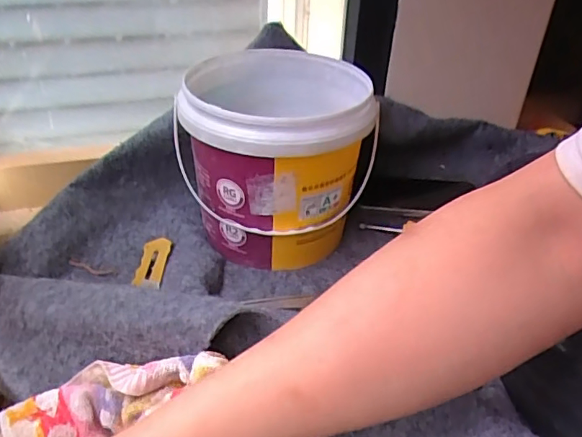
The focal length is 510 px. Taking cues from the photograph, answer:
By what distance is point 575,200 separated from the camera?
24.8 cm

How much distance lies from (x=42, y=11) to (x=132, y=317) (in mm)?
973

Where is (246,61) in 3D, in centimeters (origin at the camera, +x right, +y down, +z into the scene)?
(-5.1, -18.1, 59.6)

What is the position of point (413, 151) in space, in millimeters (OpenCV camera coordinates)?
(170, -94, 718)

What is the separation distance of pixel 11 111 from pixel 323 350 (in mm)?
1261

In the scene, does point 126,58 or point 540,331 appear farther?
point 126,58

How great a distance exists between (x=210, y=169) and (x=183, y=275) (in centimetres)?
11.1

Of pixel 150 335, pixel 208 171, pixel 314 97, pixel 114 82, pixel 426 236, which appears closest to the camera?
pixel 426 236

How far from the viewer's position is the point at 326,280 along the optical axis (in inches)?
22.11

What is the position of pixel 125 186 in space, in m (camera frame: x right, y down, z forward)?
(-0.205, -0.040, 0.638)

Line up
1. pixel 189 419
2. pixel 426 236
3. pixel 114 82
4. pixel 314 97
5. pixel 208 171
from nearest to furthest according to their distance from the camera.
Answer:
pixel 189 419 → pixel 426 236 → pixel 208 171 → pixel 314 97 → pixel 114 82

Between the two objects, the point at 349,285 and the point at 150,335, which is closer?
the point at 349,285

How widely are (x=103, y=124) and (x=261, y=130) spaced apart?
3.335 ft

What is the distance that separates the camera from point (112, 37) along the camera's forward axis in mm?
1189

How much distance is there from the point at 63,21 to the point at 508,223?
3.741 feet

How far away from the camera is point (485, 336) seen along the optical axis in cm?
25.4

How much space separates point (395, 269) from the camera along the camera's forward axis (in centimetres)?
27.5

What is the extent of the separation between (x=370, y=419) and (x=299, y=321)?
6.1cm

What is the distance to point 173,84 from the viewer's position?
1249 mm

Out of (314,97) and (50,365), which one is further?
(314,97)

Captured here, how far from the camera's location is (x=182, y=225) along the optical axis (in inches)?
23.76

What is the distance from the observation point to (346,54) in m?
0.959

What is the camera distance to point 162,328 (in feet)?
1.200
